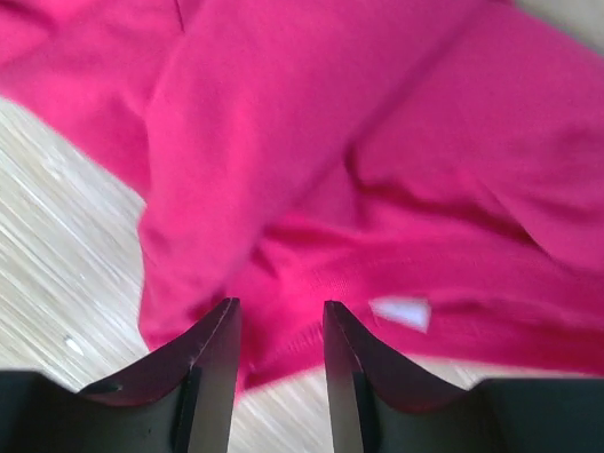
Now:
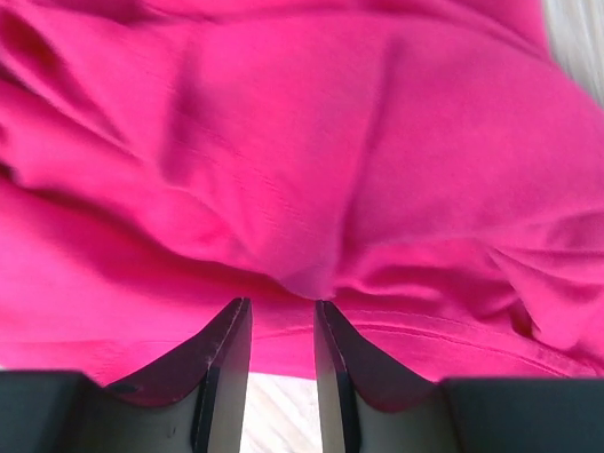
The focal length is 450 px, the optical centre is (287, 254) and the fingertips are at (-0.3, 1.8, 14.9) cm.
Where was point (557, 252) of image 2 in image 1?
[541, 171]
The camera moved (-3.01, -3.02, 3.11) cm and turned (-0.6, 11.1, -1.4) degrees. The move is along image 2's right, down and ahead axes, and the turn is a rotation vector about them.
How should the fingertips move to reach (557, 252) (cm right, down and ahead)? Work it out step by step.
Match in image 1: (541, 171)
Lens distortion: small
Corrected for the turn = (541, 171) rotated by (0.6, -11.1, 1.4) degrees = (438, 178)
Parallax in x = 438 − 557 = -119 px
Pixels from centre = 438 − 287 = 151 px
Depth = (focal length × move right − pixels from centre × move ahead) ÷ parallax = (450 × (-3.01) − 151 × 3.11) ÷ (-119) = (-1354.5 − 469.61) ÷ (-119) = -1824.11 ÷ (-119) = 15.3 cm
Right of the camera = (x − centre x) × depth ÷ focal length = (557 − 287) × 15.3 ÷ 450 = 9.2 cm
Down from the camera = (y − centre y) × depth ÷ focal length = (252 − 254) × 15.3 ÷ 450 = -0.1 cm
From the fingertips = (right, down, depth) − fingertips = (9.2, -0.1, 15.3) − (-0.3, 1.8, 14.9) = (9.5, -1.9, 0.4) cm
Between the fingers? no
